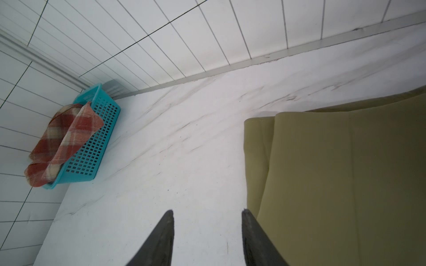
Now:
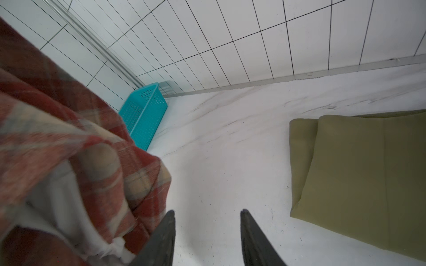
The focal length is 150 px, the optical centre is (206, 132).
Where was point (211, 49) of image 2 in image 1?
[148, 35]
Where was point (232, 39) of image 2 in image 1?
[168, 20]
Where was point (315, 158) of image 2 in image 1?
[271, 171]
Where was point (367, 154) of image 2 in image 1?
[332, 163]
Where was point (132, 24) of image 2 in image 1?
[39, 10]
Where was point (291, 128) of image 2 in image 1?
[245, 131]
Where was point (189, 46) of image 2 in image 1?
[121, 35]
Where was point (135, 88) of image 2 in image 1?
[81, 91]
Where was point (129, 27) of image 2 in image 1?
[38, 15]
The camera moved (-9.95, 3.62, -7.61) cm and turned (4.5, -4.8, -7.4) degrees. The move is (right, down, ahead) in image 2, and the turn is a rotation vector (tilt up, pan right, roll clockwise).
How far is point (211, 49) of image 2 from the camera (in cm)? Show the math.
Match in image 1: (148, 35)
Lens distortion: small, but non-square pixels can throw off triangulation
Depth by eye ≈ 47.4 cm
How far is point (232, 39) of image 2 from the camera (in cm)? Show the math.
Match in image 1: (168, 20)
Lens distortion: small, but non-square pixels can throw off triangulation
Depth by eye ≈ 42.0 cm
